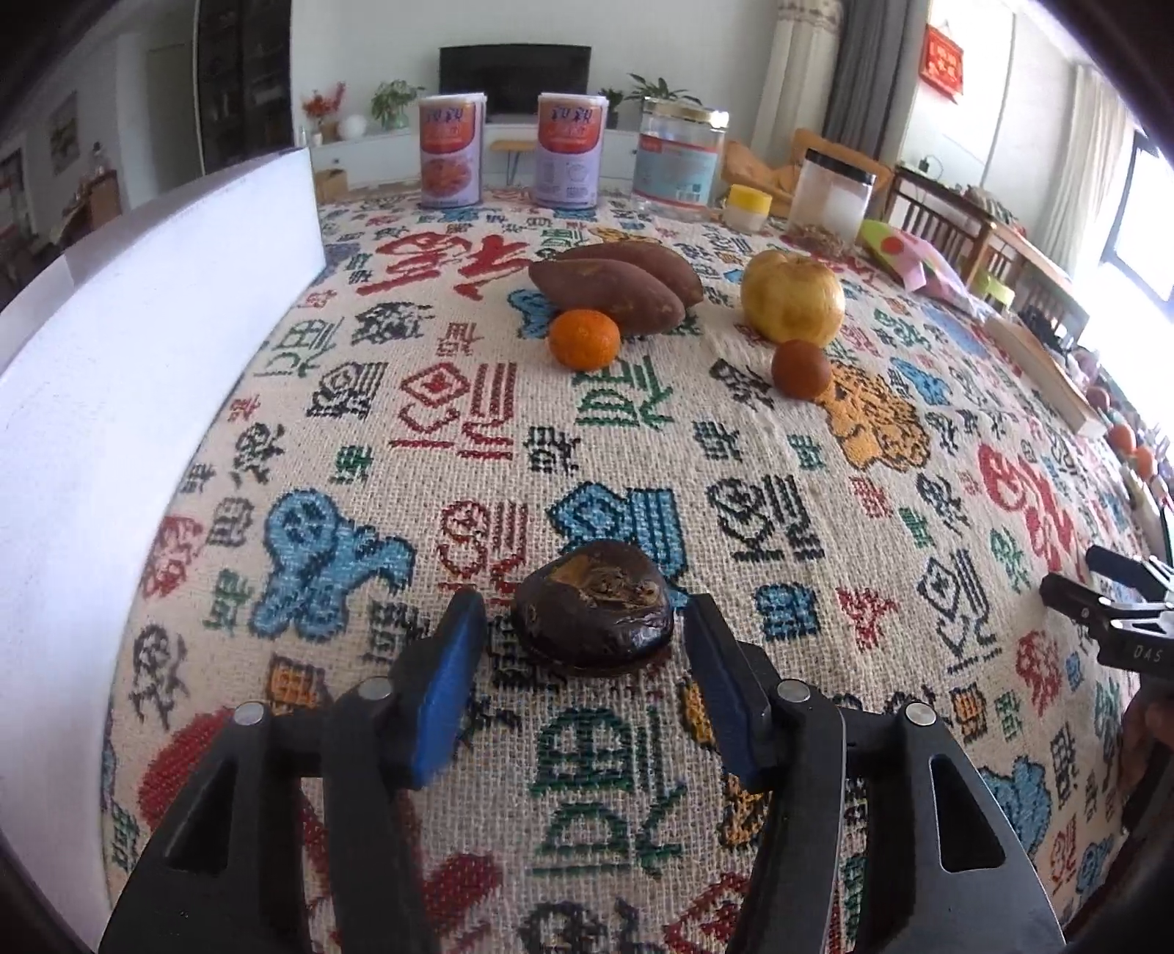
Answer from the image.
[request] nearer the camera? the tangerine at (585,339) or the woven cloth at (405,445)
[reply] the woven cloth
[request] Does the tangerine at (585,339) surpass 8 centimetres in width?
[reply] no
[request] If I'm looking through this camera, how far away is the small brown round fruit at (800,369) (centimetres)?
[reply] about 20 centimetres
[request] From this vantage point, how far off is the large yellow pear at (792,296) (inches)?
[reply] about 8 inches
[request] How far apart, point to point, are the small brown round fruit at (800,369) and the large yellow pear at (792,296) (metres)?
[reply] about 0.05 metres
